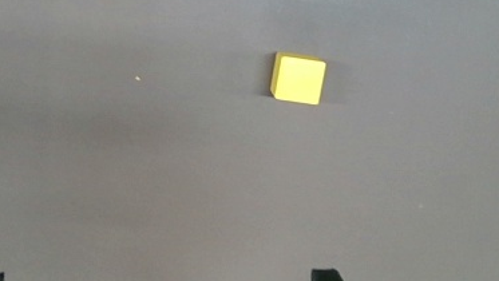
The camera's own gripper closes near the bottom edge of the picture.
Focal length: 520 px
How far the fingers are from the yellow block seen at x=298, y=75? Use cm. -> 43.9 centimeters
